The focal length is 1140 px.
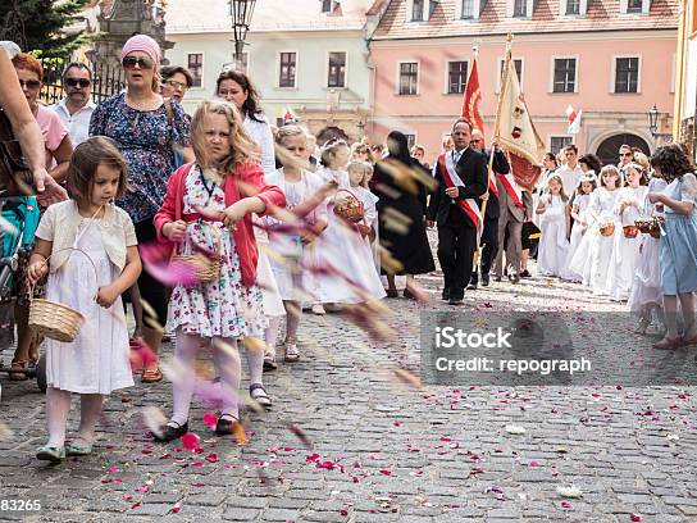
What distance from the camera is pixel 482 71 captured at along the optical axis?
171 feet

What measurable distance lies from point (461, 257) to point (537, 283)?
385 centimetres

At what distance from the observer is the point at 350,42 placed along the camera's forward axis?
49.3 meters

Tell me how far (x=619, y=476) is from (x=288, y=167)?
3.79m

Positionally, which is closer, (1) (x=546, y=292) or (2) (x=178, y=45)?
(1) (x=546, y=292)

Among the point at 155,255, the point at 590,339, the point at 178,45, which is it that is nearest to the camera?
the point at 155,255

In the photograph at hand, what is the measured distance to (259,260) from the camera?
278 inches

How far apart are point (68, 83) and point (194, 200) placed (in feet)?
9.16

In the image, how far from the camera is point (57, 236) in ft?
17.8

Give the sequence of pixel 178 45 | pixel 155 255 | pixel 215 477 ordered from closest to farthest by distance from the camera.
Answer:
pixel 215 477 < pixel 155 255 < pixel 178 45

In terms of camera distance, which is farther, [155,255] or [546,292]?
[546,292]

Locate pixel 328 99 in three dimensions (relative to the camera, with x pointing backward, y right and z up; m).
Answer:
(-42.31, -0.74, 6.04)

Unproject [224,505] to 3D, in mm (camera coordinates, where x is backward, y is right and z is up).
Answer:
(-4622, -503, -993)

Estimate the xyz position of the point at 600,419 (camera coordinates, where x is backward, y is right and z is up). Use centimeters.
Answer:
(-675, 150, -94)

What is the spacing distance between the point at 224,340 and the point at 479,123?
11326mm

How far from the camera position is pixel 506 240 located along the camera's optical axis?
58.3 ft

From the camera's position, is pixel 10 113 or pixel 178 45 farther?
pixel 178 45

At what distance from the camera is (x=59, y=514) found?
4415 mm

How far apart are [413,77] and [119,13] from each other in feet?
113

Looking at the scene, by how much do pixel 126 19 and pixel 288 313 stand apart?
1025 cm

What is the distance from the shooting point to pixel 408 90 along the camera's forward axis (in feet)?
170

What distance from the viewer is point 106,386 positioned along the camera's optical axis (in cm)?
535

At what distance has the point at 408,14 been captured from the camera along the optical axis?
5034 cm
